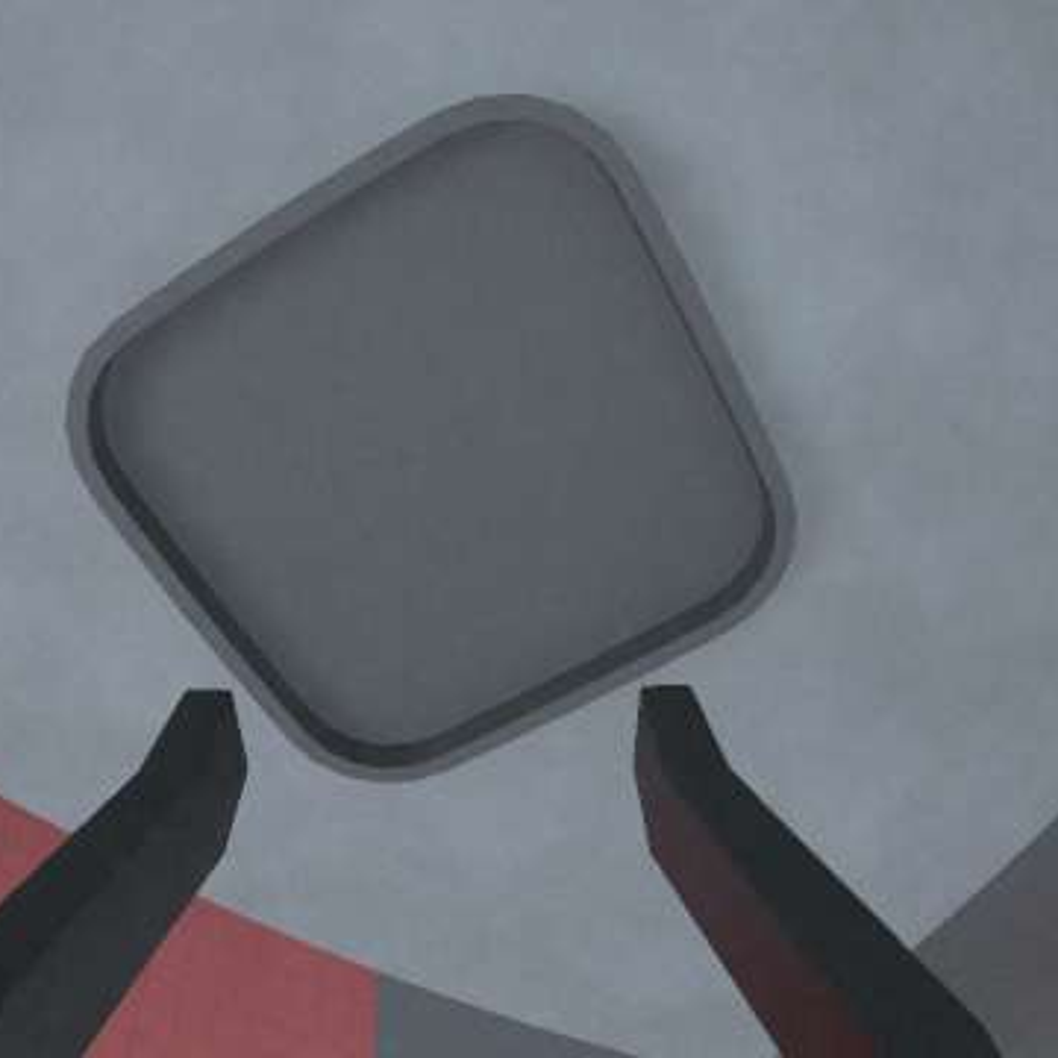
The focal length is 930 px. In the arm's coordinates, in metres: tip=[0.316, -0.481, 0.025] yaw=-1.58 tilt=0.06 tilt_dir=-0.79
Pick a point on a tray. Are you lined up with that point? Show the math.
Tray: at (439, 445)
Spot straight below the gripper: (437, 479)
Error right in the picture ≈ 0.001 m
Error up in the picture ≈ 0.008 m
Picture right, in the arm's axes = (cos(yaw), sin(yaw)) = (cos(-1.58), sin(-1.58)) = (-0.009, -1.000)
Picture up, in the arm's axes = (-sin(yaw), cos(yaw)) = (1.000, -0.009)
Move = error right * picture right + error up * picture up = 0.001 * (-0.009, -1.000) + 0.008 * (1.000, -0.009) = (0.008, -0.001) m
Goal = tip + move = (0.316, -0.481) + (0.008, -0.001) = (0.324, -0.482) m
Distance to move = sqrt(0.008^2 + (-0.001)^2) = 0.008 m
Lined up (within 0.02 m)? 0.008 < 0.02, so yes
